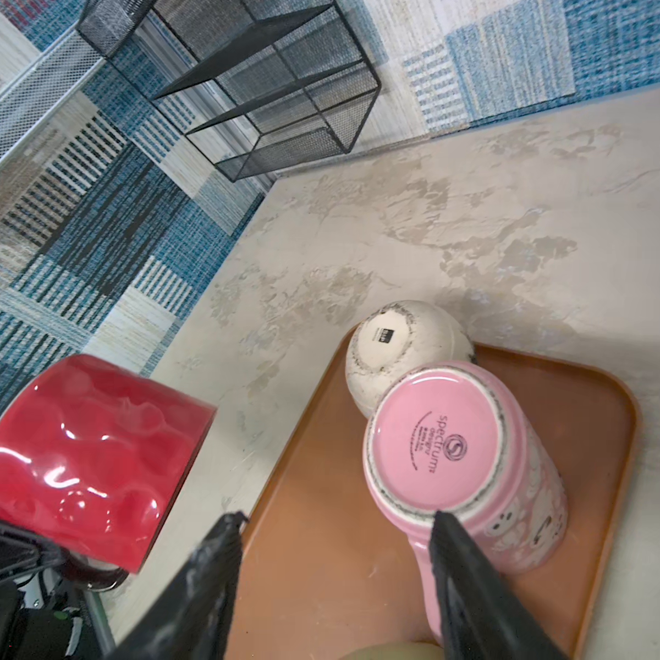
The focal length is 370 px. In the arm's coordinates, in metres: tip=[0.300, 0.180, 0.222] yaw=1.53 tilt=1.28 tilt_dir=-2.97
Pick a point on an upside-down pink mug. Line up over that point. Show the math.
Upside-down pink mug: pixel (443, 446)
Spot straight below the gripper: (530, 621)
Offset right in the image ≈ 0.006 m, ignoring height (the point only appears left of the landing spot because of the viewpoint)
Offset up in the image ≈ 0.055 m
Image right, in the arm's axes = (cos(yaw), sin(yaw)) = (cos(1.53), sin(1.53)) = (0.041, 0.999)
Image up, in the arm's axes = (-sin(yaw), cos(yaw)) = (-0.999, 0.041)
Move = offset right · image right + offset up · image up = 0.006 · (0.041, 0.999) + 0.055 · (-0.999, 0.041) = (-0.055, 0.008) m
Target = tip + move = (0.300, 0.180) + (-0.055, 0.008) = (0.245, 0.188) m
Length of the move = √((-0.055)² + 0.008²) = 0.056 m
Lined up before the move (within 0.02 m)? 0.056 ≥ 0.02, so no
